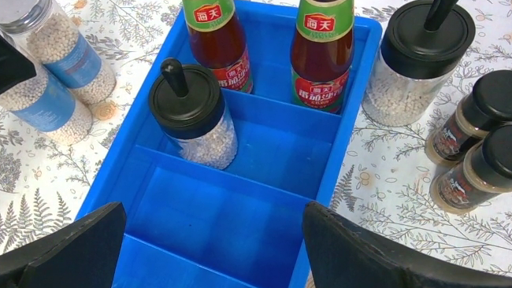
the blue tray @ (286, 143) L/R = right
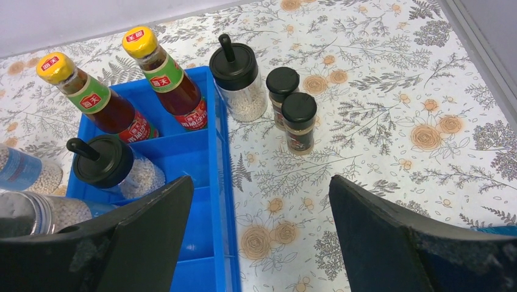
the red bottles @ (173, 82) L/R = left
